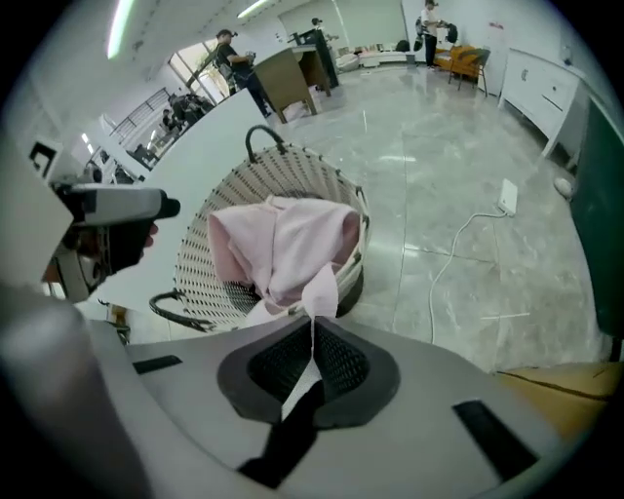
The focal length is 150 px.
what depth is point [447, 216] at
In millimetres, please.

473 millimetres

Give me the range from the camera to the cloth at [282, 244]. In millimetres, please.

217 millimetres

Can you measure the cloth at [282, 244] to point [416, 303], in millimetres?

469 millimetres

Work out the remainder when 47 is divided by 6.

5

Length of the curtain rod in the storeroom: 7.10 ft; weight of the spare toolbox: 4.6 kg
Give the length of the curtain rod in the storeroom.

7.10 ft

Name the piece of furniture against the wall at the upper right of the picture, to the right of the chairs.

It is a white cabinet with drawers.

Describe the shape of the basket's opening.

The basket's opening is round.

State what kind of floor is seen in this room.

Shiny grey tiles

